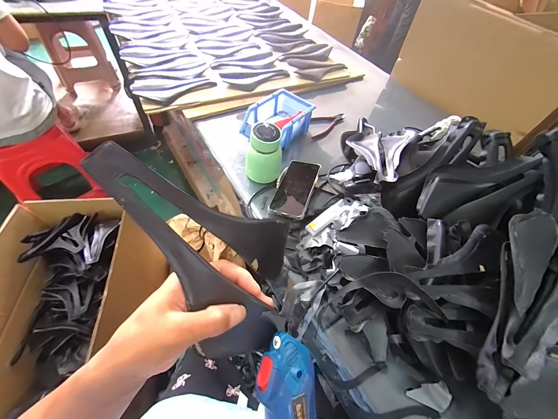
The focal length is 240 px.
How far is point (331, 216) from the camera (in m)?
0.498
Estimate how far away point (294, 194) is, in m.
0.523
